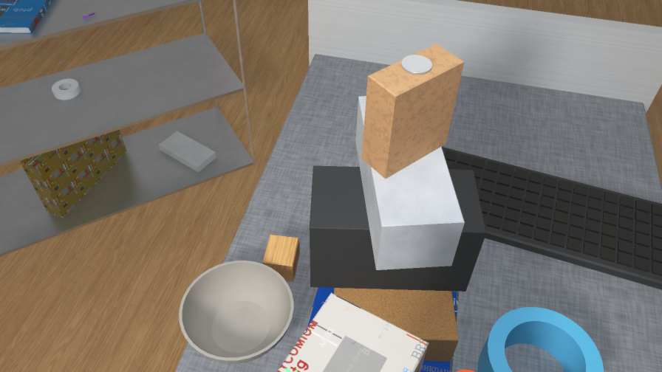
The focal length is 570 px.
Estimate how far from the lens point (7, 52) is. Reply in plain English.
217.3cm.

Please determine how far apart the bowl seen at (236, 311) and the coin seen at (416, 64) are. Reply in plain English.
I get 35.1cm.

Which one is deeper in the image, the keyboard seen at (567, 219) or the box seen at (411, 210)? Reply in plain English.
I'd go with the keyboard.

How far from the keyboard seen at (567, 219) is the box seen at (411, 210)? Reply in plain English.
Roughly 36.0cm.

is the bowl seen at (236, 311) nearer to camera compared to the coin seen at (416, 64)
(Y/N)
N

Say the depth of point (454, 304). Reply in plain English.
About 59.9cm.

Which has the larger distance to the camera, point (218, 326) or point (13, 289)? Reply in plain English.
Point (13, 289), it's more distant.

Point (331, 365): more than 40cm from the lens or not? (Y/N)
N

